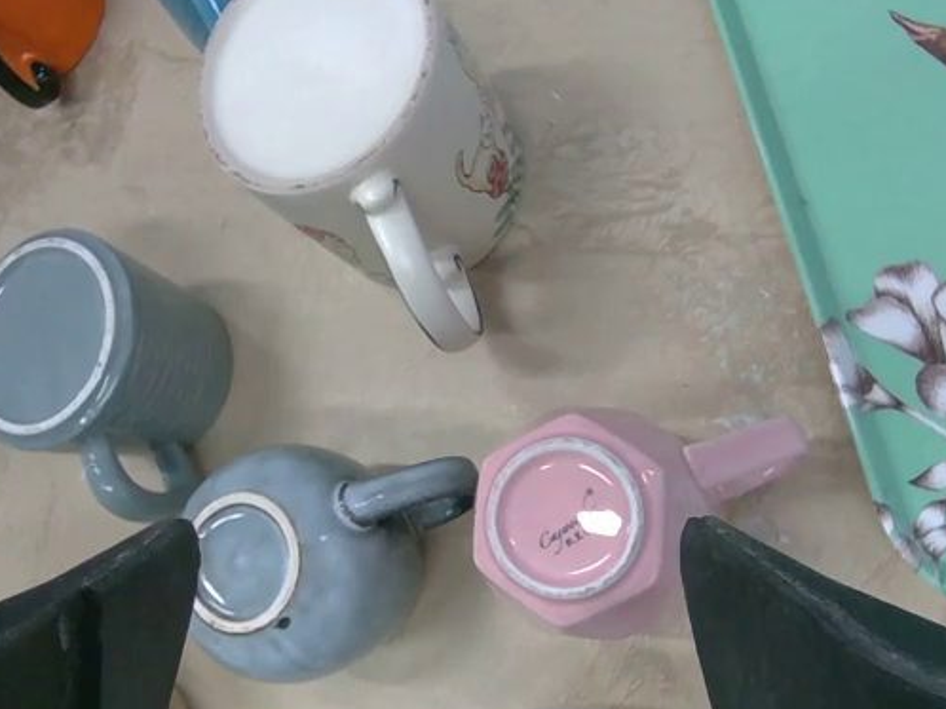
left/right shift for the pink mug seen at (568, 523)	right 4 cm
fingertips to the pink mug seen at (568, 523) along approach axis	5 cm
